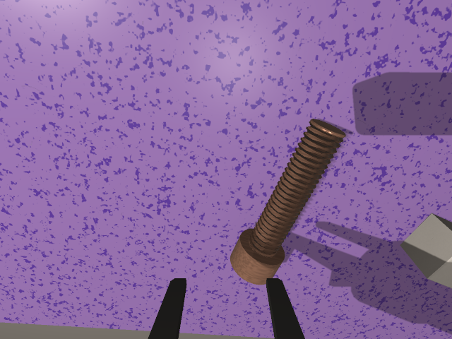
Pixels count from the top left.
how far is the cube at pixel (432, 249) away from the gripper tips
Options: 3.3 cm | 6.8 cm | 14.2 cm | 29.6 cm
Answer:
14.2 cm
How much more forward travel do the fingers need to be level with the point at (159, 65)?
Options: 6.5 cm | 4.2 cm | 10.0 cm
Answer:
6.5 cm
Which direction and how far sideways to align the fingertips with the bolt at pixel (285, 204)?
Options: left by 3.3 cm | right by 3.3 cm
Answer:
right by 3.3 cm
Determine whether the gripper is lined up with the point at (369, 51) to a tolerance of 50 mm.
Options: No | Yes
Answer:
No
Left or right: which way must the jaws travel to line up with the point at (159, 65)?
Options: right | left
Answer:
left
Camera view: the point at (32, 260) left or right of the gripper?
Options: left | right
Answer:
left
